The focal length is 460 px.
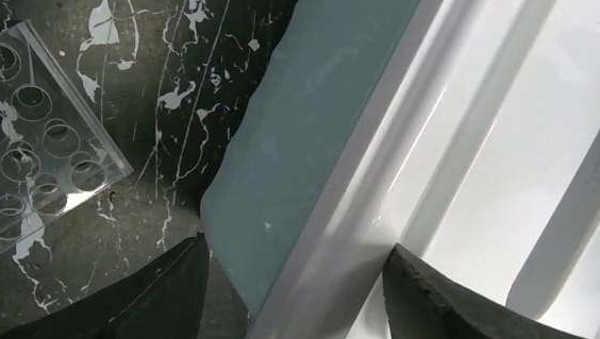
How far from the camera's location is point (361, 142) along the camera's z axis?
13.3 cm

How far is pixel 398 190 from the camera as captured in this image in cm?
13.1

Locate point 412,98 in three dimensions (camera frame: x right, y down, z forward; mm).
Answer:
(32, -20, 130)

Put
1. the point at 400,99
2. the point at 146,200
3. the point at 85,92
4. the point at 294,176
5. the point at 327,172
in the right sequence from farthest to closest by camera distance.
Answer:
1. the point at 146,200
2. the point at 85,92
3. the point at 294,176
4. the point at 327,172
5. the point at 400,99

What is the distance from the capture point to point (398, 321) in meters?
0.12

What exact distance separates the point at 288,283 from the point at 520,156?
0.09m

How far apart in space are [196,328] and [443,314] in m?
0.07

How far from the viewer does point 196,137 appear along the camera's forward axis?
261 millimetres

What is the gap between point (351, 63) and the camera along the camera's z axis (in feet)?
0.55

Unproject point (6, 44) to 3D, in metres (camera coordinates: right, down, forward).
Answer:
(-0.114, -0.049, 0.179)

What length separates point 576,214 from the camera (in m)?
0.18

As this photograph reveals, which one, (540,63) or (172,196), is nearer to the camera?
(540,63)

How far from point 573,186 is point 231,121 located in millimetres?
176

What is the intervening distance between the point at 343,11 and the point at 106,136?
11.7 cm

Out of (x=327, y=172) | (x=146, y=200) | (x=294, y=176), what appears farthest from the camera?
(x=146, y=200)

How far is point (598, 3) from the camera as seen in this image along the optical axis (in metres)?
0.15

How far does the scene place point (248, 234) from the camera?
0.19m

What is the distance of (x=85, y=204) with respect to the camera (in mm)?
241

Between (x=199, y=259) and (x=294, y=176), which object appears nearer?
(x=199, y=259)

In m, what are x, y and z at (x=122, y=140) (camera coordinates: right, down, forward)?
(-0.093, -0.015, 0.243)

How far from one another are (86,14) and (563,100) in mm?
206
